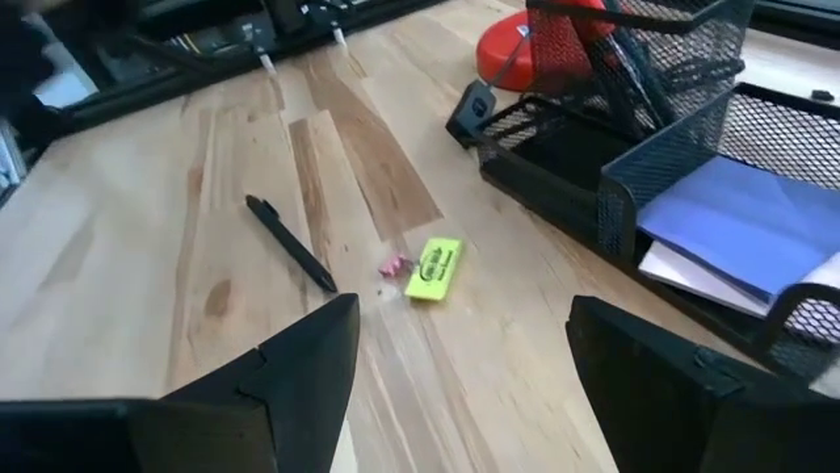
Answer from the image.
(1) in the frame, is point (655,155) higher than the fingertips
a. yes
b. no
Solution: a.
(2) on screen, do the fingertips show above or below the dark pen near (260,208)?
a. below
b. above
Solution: a.
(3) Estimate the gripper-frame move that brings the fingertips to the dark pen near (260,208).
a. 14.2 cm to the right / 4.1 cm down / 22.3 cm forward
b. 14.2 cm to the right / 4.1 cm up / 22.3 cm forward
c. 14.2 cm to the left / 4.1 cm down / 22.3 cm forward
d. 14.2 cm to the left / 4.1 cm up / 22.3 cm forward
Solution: c.
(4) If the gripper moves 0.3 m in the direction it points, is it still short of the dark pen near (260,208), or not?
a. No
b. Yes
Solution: a.
